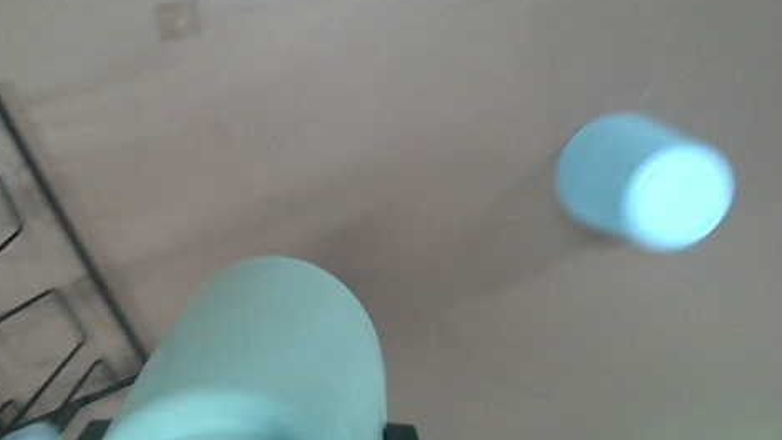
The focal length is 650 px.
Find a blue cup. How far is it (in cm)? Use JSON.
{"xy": [643, 183], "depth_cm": 34.2}
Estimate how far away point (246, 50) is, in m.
0.412
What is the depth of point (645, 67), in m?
0.406
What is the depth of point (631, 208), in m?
0.350
